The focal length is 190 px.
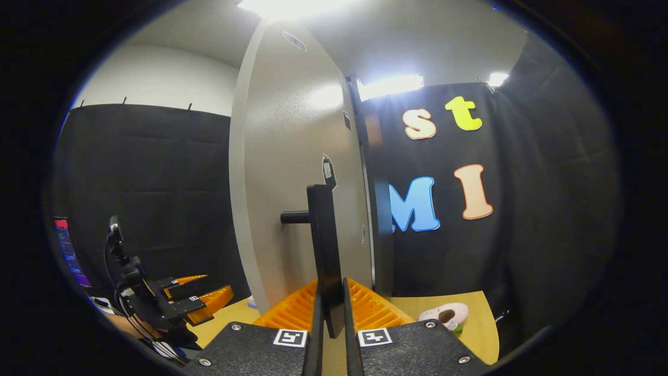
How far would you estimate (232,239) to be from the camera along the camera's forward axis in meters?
0.99

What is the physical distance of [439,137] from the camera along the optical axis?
906mm

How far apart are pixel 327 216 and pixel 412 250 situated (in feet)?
2.86

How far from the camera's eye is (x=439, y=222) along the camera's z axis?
0.81 metres

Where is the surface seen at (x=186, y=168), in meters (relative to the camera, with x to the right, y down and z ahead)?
(-0.876, -0.144, 0.867)

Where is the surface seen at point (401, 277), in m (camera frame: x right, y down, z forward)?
(0.350, 0.518, 0.828)

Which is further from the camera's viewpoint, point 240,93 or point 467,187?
point 467,187

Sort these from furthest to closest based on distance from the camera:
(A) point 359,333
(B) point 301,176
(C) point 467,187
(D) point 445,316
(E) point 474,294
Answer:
(C) point 467,187 > (E) point 474,294 > (D) point 445,316 > (B) point 301,176 > (A) point 359,333

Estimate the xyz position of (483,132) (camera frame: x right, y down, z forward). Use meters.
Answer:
(0.840, -0.362, 0.770)

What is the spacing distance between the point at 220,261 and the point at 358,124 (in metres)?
1.06

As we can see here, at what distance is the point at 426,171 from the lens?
896 millimetres

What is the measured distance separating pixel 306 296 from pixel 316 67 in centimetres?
34.4

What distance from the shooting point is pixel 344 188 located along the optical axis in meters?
0.29

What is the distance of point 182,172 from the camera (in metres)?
0.84

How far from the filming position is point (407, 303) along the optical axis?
62.1cm

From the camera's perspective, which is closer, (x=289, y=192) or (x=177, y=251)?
(x=289, y=192)

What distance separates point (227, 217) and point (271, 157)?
3.597 ft

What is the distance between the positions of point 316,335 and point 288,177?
132 mm

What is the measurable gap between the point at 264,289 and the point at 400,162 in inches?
39.00

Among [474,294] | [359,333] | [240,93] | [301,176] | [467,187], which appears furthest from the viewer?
[467,187]

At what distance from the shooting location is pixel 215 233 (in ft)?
3.01

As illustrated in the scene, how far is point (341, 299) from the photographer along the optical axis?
127 mm

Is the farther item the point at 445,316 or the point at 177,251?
the point at 177,251
